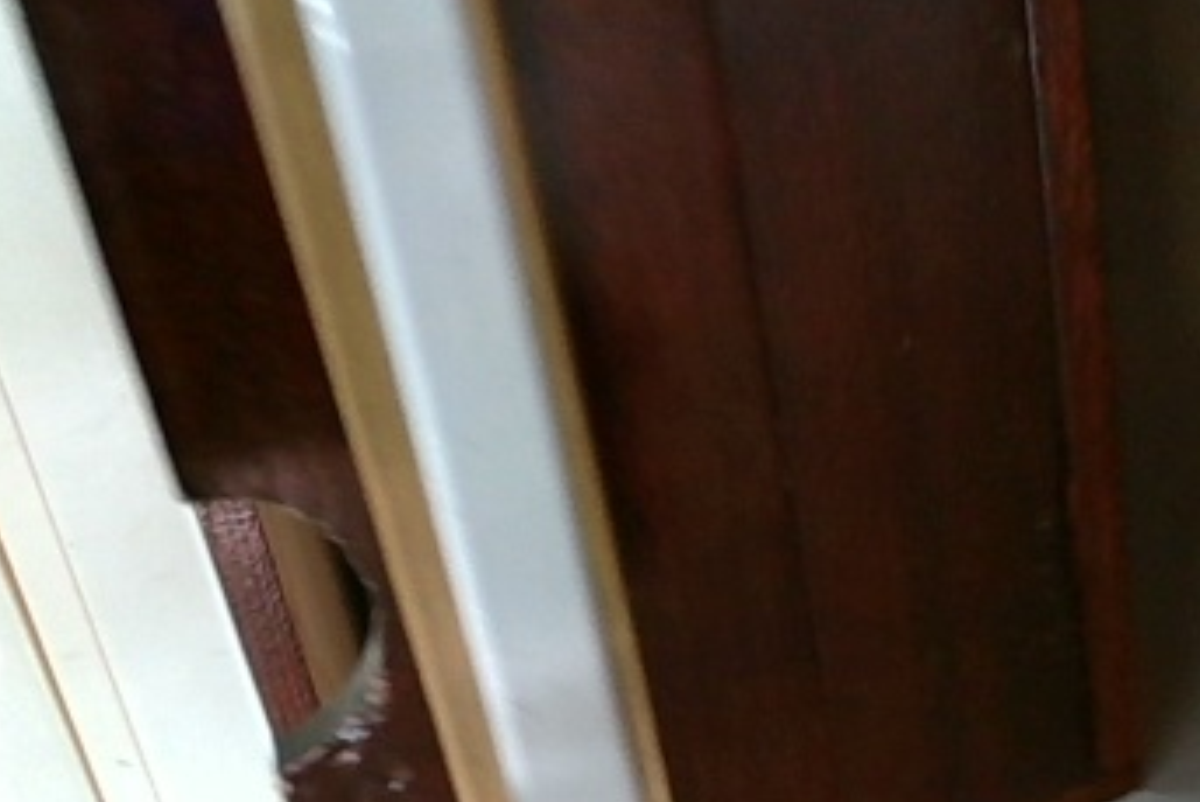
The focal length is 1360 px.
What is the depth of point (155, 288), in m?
0.141
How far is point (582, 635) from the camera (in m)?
0.143
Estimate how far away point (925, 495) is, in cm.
31.5
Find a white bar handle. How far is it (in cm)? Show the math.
Location: (488, 492)
Endpoints: (343, 426), (571, 358)
Size in the image = sqrt((571 - 343)^2 + (426 - 358)^2) = 238 px
Actual size: about 2.5 cm
Depth = focal length * actual size / size in the image = 1360 * 2.5 / 238 = 14.3 cm
